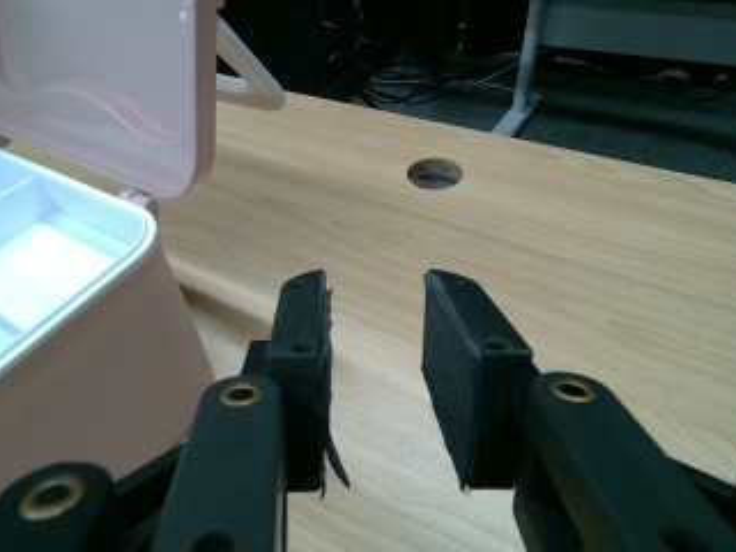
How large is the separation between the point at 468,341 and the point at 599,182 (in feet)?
1.358

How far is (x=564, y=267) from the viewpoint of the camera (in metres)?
0.373

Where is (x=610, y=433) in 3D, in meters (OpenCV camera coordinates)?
(0.030, 0.019, 0.063)

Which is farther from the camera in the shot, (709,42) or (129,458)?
(709,42)

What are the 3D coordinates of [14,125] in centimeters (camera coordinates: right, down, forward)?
(-22.5, -9.6, 30.1)

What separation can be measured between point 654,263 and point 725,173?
4.633ft

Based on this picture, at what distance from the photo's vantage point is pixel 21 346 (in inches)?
6.88

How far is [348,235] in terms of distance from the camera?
0.408 m

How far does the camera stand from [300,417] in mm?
76

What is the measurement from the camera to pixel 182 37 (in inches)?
8.37

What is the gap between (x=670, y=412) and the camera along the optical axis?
29.2 centimetres

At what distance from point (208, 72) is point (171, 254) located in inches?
8.51

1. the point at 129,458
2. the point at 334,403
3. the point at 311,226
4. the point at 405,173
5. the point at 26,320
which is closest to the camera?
the point at 26,320

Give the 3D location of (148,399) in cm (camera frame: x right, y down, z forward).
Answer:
(-11.2, 6.3, 24.7)

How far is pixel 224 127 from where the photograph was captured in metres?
0.542

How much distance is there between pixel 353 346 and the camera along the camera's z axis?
0.333 meters

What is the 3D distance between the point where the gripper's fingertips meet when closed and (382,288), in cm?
25.4

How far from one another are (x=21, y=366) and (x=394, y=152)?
15.04 inches

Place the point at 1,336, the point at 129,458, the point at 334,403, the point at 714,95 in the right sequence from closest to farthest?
the point at 1,336, the point at 129,458, the point at 334,403, the point at 714,95

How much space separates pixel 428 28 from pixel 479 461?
2.079m

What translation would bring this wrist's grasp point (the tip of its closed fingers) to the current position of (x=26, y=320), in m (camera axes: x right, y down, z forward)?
(-0.157, 0.012, 0.103)

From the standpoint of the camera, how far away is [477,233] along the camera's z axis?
40.4 centimetres

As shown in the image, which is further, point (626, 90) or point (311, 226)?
point (626, 90)

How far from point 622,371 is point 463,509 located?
13.3 centimetres

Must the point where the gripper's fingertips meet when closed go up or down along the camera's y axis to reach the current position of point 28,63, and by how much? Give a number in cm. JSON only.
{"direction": "up", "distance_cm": 13.5}

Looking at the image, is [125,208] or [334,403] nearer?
[125,208]

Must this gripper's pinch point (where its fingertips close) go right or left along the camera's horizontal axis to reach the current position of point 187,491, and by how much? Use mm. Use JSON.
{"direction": "left", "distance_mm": 20}
